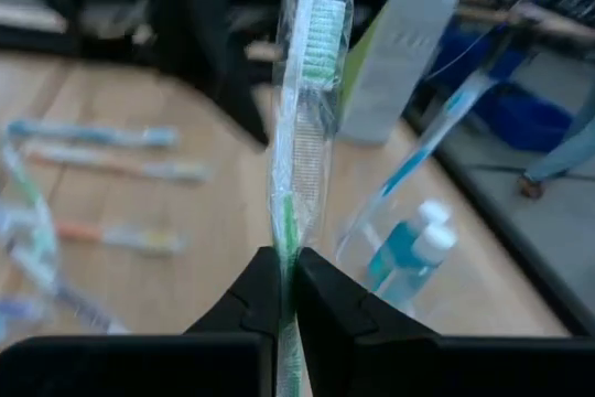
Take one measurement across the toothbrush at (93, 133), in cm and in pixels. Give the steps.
Physical span: about 19.2 cm
Opposite edges: (5, 129), (177, 138)
Apparent span = sqrt((177 - 5)^2 + (138 - 129)^2) = 172 px
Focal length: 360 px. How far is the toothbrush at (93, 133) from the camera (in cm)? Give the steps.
Distance = focal length * physical span / apparent span = 360 * 19.2 / 172 = 40.2 cm
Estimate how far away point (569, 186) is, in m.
2.31
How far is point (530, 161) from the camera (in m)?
2.47
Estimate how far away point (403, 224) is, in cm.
29.0
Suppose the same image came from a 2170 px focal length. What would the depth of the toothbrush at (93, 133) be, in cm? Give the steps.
Distance = focal length * physical span / apparent span = 2170 * 19.2 / 172 = 242.2 cm
